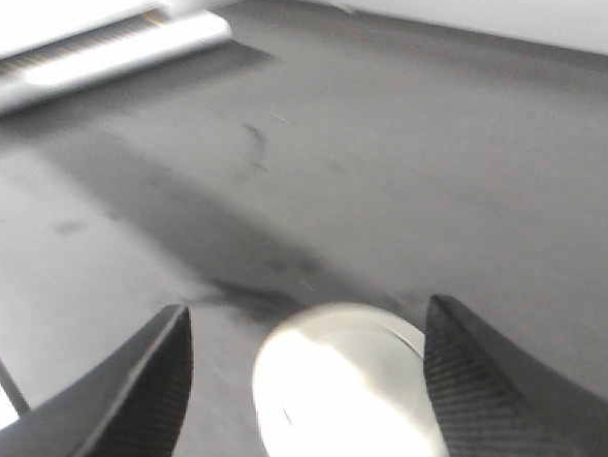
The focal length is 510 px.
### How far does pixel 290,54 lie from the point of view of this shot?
About 76.3 centimeters

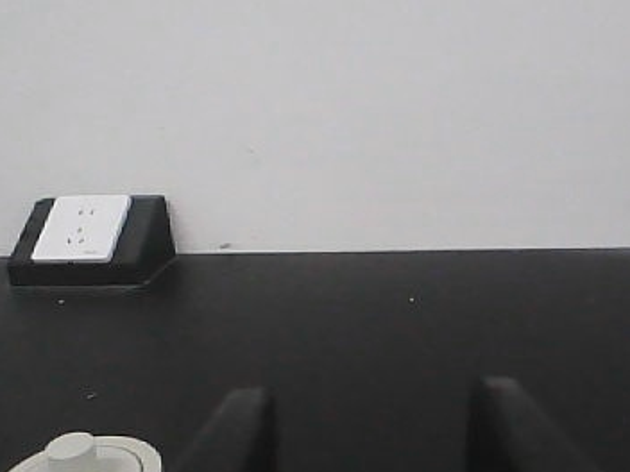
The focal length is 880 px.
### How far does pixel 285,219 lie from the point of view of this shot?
About 94.5 centimeters

